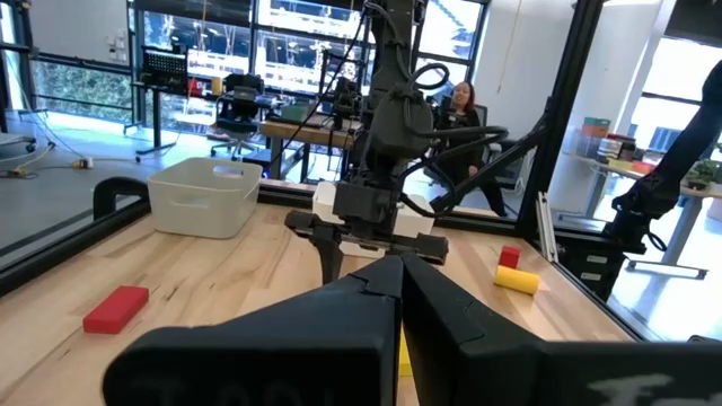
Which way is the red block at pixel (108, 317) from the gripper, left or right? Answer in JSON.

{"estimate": "left"}

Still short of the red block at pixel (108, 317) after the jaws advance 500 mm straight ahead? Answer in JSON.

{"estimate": false}

